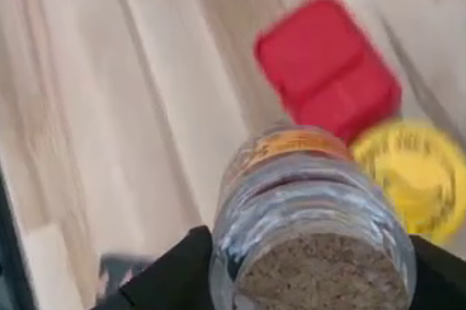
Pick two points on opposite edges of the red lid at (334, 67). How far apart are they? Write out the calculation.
True size ≈ 4.6 cm
Opposite edges: (284, 104), (370, 43)
Size in pixels = sqrt((370 - 284)^2 + (104 - 43)^2) = 105 px
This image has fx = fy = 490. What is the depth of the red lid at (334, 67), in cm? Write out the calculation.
Distance = focal length * true size / size in pixels = 490 * 4.6 / 105 = 21.5 cm
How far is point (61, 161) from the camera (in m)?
0.352
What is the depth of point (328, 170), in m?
0.096
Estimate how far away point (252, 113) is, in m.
0.313
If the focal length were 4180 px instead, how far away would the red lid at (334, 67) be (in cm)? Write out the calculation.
Distance = focal length * true size / size in pixels = 4180 * 4.6 / 105 = 183.1 cm
